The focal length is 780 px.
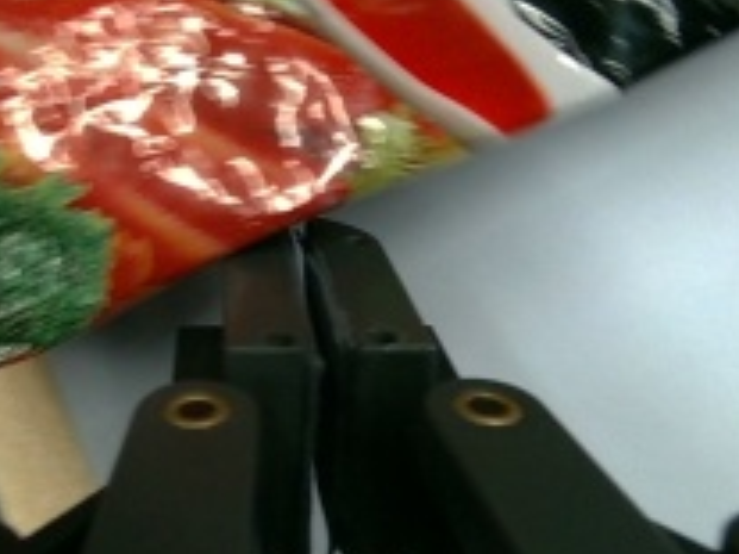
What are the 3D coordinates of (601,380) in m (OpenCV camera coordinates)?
(0.042, 0.019, 0.156)

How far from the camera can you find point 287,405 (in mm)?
76

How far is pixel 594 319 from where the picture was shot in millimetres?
160

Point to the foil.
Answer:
(155, 51)

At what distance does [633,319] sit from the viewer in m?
0.162

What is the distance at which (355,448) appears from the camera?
79mm

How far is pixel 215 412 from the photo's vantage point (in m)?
0.069

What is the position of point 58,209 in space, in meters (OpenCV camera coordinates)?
(-0.038, -0.008, 0.091)

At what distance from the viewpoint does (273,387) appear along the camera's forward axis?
0.076 m

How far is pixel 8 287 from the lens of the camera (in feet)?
0.295

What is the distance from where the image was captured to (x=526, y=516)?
0.060m
